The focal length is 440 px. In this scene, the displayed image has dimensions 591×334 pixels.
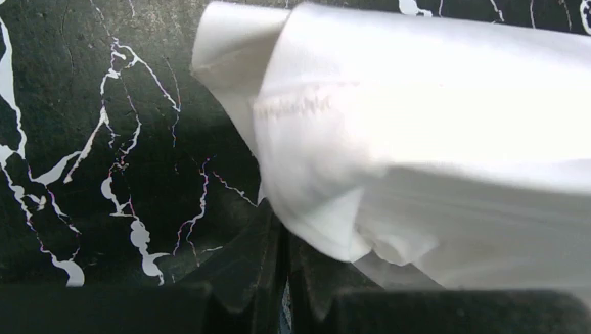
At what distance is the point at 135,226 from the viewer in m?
0.204

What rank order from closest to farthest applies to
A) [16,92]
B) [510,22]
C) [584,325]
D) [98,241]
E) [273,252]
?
[584,325] → [273,252] → [16,92] → [98,241] → [510,22]

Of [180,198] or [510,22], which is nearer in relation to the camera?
[180,198]

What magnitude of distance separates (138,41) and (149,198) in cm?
7.1

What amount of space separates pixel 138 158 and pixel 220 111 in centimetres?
4.3

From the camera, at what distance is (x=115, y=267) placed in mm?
203

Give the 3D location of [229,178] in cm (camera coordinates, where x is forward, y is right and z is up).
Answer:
(21.6, -3.2, -0.5)

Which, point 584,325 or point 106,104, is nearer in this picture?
point 584,325

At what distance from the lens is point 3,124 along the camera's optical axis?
17.9cm

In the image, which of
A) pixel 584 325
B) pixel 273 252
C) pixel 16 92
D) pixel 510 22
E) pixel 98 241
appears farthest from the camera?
pixel 510 22

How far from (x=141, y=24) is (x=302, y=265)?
0.486 feet

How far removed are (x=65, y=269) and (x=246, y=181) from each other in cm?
9.0

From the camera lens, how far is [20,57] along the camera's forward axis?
6.99 inches

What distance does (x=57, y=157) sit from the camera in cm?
18.8

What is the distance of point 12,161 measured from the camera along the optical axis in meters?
0.182

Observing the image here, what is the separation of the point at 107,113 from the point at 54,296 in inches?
6.88

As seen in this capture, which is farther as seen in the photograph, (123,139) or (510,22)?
(510,22)

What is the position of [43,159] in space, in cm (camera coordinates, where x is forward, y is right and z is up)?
(18.6, -10.8, 0.3)

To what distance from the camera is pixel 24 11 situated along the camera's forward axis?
17.6 cm

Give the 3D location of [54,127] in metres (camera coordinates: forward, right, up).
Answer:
(0.186, -0.103, 0.017)

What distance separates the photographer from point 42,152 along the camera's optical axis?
186 millimetres

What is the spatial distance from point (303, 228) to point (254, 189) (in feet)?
0.362

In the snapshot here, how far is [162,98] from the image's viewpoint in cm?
19.9
